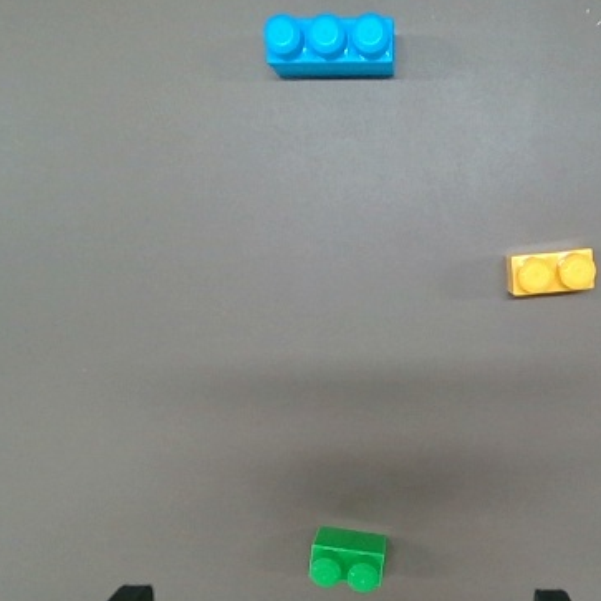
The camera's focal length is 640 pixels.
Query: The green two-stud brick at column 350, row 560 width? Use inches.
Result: about 1.8 in
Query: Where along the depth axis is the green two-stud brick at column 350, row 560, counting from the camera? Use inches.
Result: about 21.7 in
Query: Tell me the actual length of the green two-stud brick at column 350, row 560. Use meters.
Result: about 0.065 m
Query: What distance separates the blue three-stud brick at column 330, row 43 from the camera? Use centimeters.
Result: about 45.4 cm
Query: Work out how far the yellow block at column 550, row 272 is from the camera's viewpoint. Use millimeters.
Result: about 484 mm
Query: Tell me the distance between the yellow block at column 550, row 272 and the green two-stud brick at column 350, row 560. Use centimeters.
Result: about 29.2 cm
